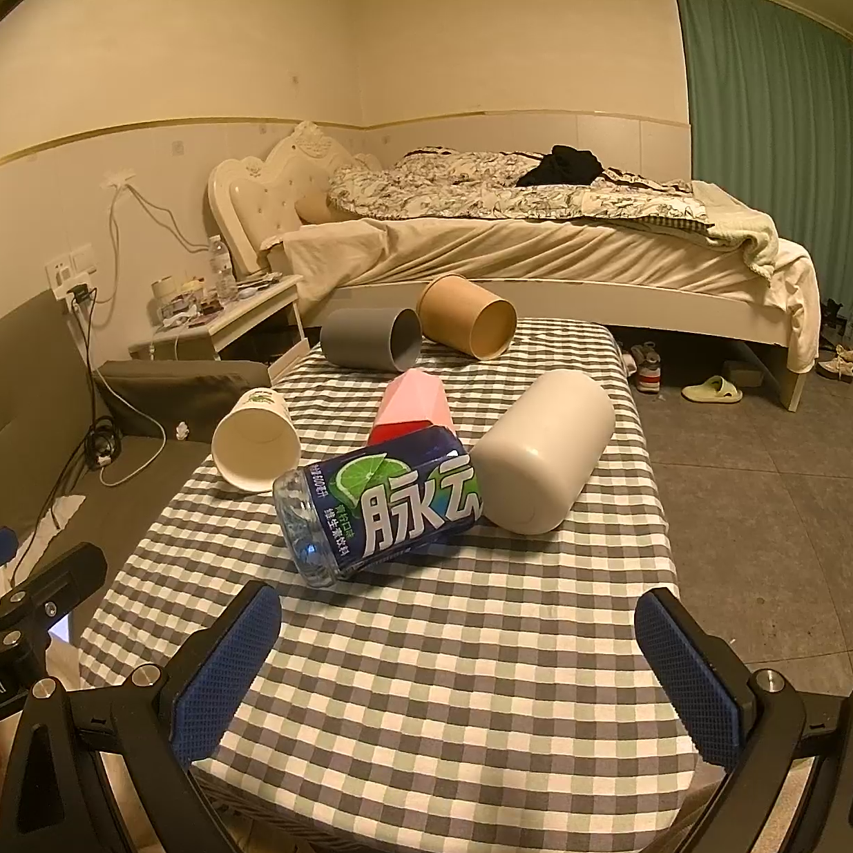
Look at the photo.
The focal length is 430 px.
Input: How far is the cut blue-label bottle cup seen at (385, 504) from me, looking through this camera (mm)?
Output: about 220 millimetres
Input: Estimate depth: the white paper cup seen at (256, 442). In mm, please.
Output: about 309 millimetres
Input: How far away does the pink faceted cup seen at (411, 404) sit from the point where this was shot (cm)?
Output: about 28.9 centimetres
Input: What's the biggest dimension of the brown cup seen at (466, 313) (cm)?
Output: about 11.6 centimetres
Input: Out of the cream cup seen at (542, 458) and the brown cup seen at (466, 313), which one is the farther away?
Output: the brown cup
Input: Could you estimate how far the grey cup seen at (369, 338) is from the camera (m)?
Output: about 0.428 metres
